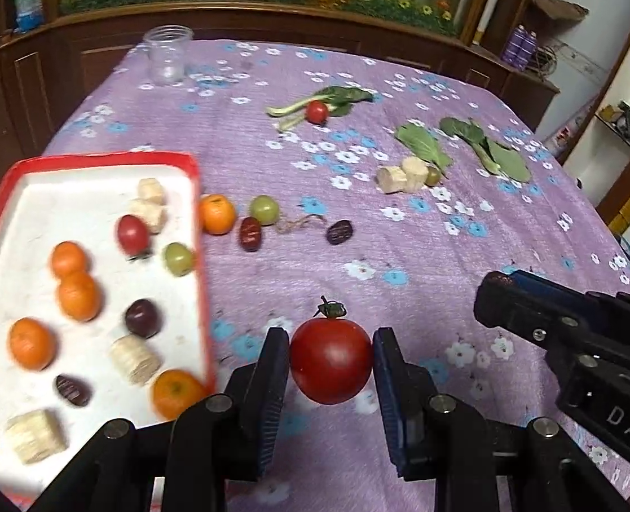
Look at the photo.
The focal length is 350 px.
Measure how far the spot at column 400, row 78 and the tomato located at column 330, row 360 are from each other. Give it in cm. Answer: roughly 70.6 cm
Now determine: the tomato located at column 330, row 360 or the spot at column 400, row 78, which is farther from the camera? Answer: Farther: the spot at column 400, row 78
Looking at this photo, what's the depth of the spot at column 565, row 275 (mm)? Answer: I'd estimate 356 mm.
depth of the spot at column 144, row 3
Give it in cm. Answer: Looks like 92.8 cm.
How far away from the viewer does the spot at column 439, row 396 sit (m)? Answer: It's about 0.080 m away.
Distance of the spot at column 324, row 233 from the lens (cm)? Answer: Roughly 32.4 cm.
